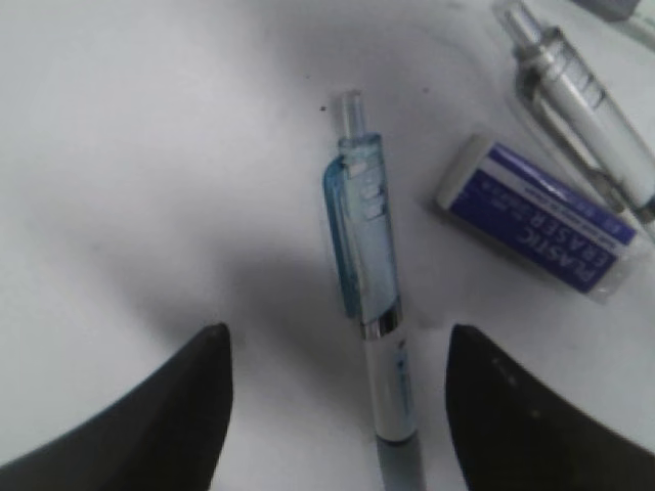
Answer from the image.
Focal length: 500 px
**Question:** whats the distance to the eraser at pixel (536, 215) from the gripper fingers
(Unit: centimeters)
**Answer:** 6.0 centimeters, roughly.

**Question:** Work out where to send the fingers, relative to themselves, to reach the blue clip at pixel (339, 227). (Unit: centimeters)
**Answer:** The fingertips need to go 0.0 centimeters right, 2.7 centimeters up and 1.8 centimeters forward.

